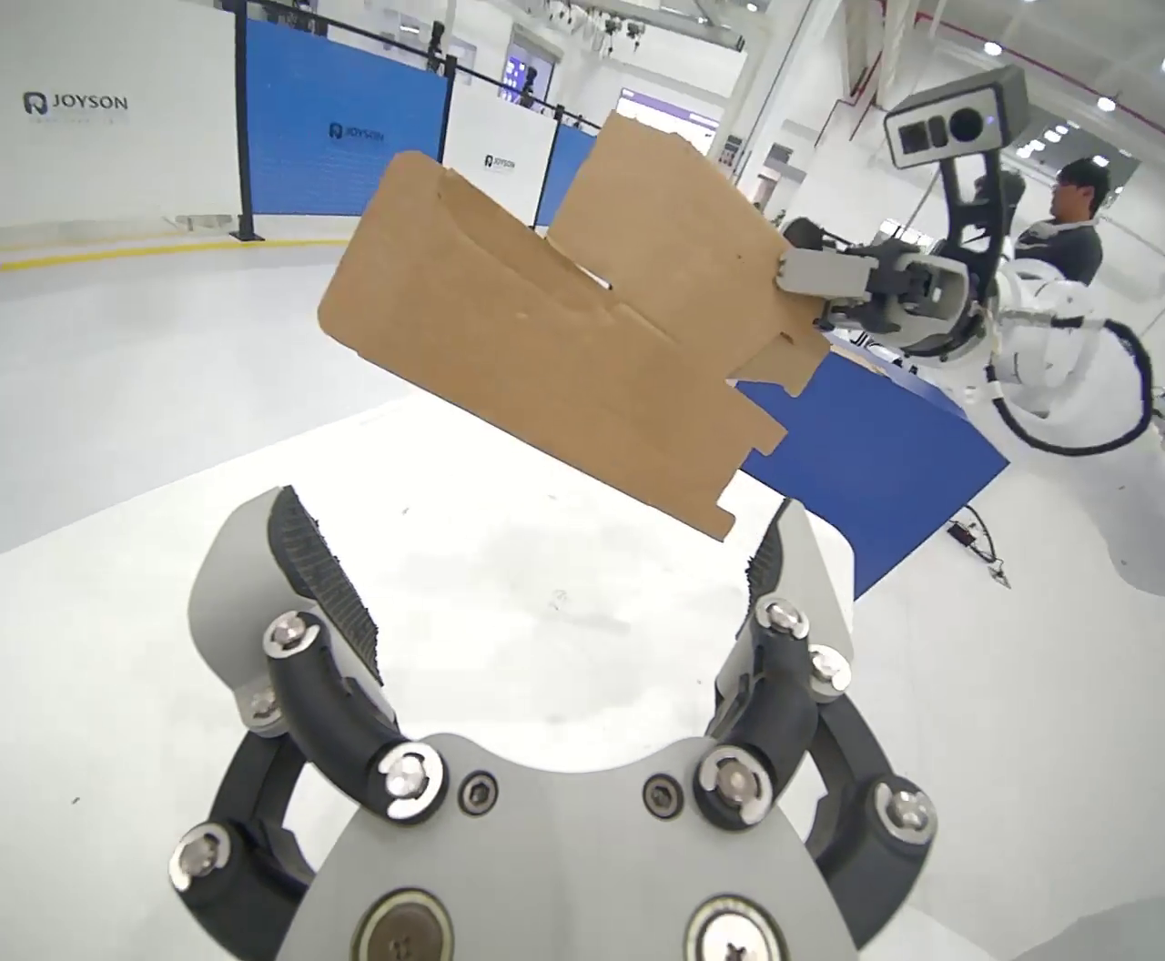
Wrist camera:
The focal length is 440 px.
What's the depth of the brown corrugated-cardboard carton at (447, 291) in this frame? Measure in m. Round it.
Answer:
0.17 meters
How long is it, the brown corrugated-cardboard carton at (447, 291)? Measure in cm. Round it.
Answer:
21 centimeters
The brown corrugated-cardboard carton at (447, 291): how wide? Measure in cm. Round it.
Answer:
8 centimeters
